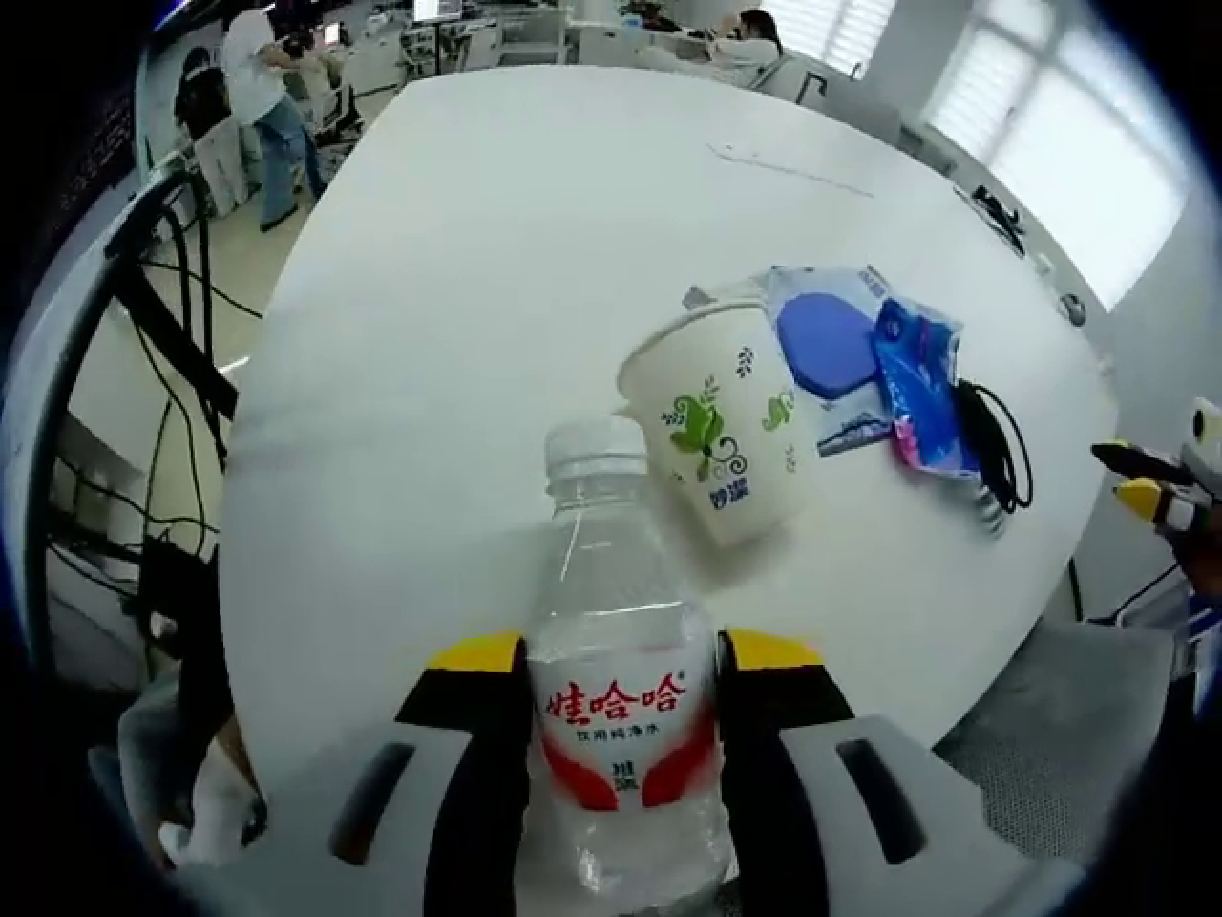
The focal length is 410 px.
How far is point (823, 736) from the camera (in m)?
0.052
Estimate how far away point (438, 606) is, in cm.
14.9
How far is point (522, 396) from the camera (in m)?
0.196
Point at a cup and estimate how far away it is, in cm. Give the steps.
Pixel: (707, 383)
Opposite edges: (678, 318), (768, 529)
Span in pixels = √((768 - 678)² + (529 - 318)²) = 229 px
True span ≈ 8.3 cm
Distance = focal length · true span / span in pixels = 410 · 8.3 / 229 = 14.9 cm
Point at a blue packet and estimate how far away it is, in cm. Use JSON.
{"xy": [913, 339], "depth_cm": 23.4}
